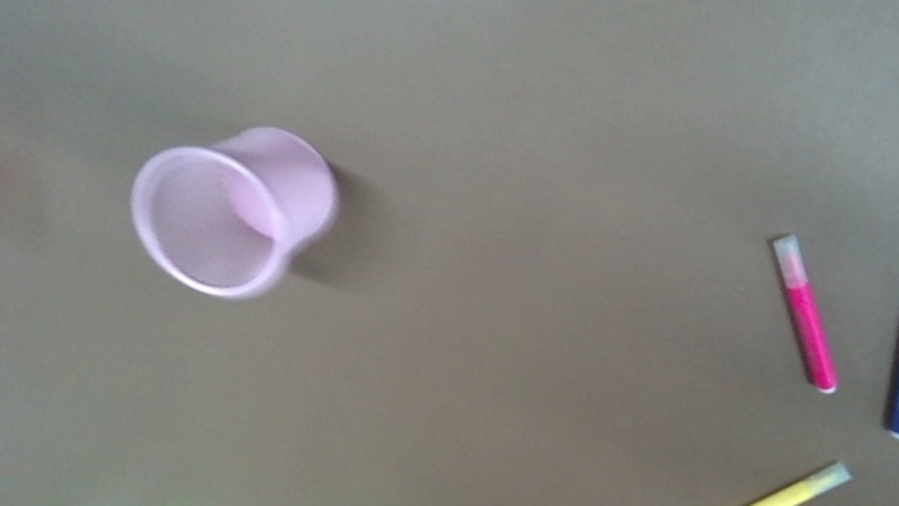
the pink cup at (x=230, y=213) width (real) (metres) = 0.09
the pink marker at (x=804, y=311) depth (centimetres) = 46
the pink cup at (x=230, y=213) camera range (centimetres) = 46
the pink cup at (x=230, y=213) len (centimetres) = 13
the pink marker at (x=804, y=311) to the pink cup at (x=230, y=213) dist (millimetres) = 422
